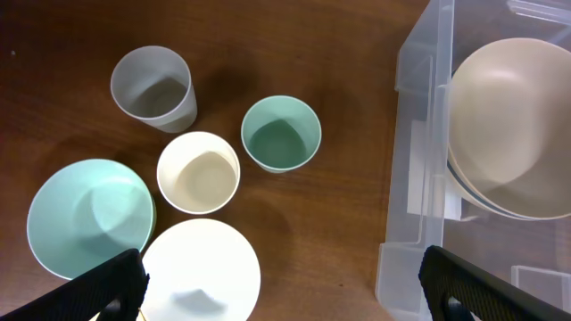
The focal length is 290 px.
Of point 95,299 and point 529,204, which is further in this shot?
point 529,204

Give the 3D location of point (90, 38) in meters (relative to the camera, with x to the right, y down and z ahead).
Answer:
(-0.257, -0.161, 0.375)

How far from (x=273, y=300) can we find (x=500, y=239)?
0.982ft

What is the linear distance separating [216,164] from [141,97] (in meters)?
0.11

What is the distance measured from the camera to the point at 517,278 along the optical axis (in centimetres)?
36.1

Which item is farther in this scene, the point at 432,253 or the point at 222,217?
the point at 222,217

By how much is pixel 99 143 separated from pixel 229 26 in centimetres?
22.6

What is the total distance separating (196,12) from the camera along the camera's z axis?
0.40 metres

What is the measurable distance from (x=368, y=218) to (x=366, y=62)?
21.4 cm

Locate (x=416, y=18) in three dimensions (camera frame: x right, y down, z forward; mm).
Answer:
(192, -213, 426)

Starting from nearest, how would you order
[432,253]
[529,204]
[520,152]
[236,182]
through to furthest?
[432,253]
[236,182]
[529,204]
[520,152]

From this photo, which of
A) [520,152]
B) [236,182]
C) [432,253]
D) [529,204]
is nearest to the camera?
[432,253]

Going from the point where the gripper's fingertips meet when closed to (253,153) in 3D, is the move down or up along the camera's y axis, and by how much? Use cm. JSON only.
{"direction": "up", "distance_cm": 4.3}

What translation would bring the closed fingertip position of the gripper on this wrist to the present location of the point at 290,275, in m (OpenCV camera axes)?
(0.006, 0.101, 0.244)

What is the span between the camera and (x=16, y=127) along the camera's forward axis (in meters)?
0.34

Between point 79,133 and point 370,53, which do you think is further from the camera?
point 370,53

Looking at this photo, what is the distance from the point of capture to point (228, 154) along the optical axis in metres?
0.30

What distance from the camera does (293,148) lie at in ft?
1.20

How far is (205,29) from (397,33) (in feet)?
0.90

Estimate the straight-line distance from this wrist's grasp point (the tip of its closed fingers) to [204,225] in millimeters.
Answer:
233

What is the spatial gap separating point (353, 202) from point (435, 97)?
162 millimetres

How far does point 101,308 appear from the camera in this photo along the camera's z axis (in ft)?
0.24

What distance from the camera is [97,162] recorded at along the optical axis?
0.986 feet

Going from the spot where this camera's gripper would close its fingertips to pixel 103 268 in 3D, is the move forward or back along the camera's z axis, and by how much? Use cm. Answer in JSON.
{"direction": "back", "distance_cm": 1.8}

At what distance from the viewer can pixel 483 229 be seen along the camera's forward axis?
36.9 cm

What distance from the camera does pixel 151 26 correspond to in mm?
386

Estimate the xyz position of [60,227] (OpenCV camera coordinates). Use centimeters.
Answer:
(-24.5, 7.2, 31.1)
